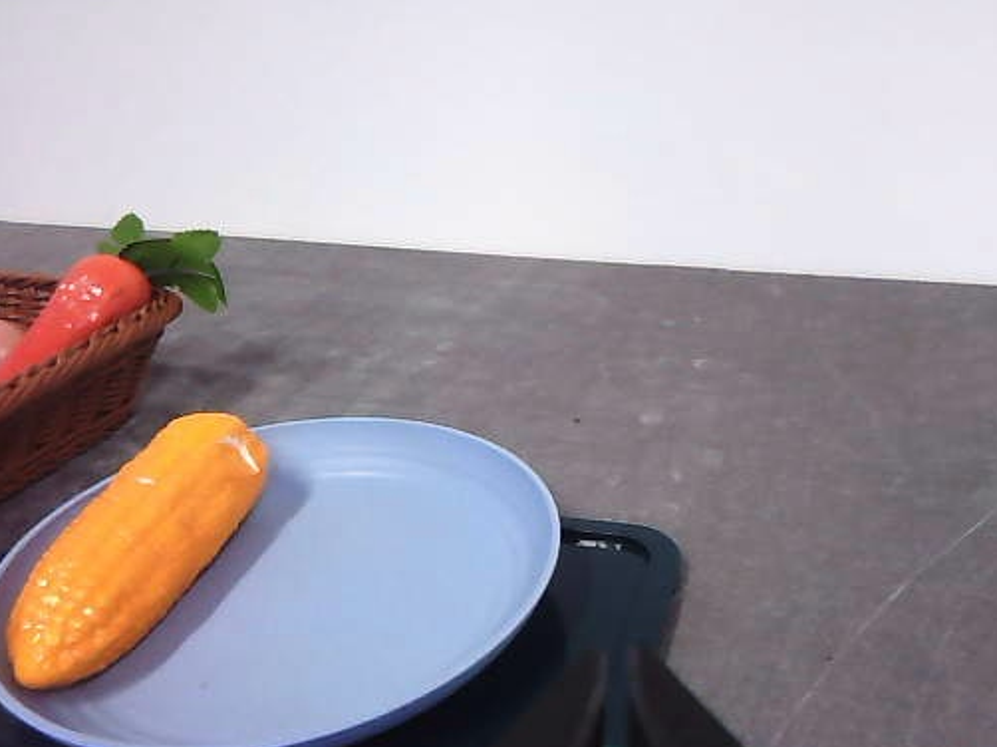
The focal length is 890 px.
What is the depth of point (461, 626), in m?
0.322
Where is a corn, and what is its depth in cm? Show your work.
Pixel: (140, 545)
Opposite edges: (15, 680), (248, 428)
Apparent size = sqrt((248 - 15)^2 + (680 - 428)^2) = 343 px
Real size ≈ 12.8 cm
Depth = focal length * real size / apparent size = 890 * 12.8 / 343 = 33.2 cm
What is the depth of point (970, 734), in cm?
29.1
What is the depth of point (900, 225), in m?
0.674
